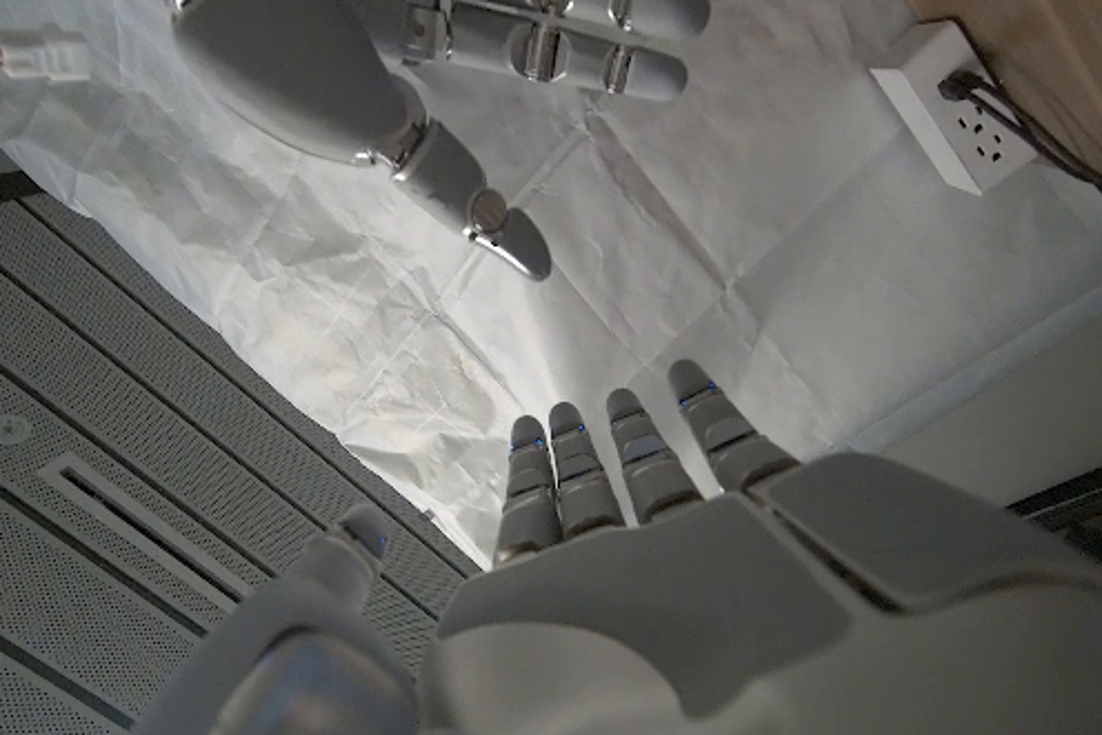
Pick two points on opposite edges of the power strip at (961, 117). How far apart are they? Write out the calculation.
Physical size ≈ 14.4 cm
Endpoints: (907, 37), (1002, 179)
Apparent size = √((1002 − 907)² + (179 − 37)²) = 171 px
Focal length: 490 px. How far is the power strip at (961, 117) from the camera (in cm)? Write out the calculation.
Depth = focal length × physical size / apparent size = 490 × 14.4 / 171 = 41.3 cm
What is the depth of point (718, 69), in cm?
48.7
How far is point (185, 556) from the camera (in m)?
1.194
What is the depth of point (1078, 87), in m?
0.338
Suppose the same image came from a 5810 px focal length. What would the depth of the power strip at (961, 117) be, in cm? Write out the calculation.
Depth = focal length × physical size / apparent size = 5810 × 14.4 / 171 = 489.3 cm
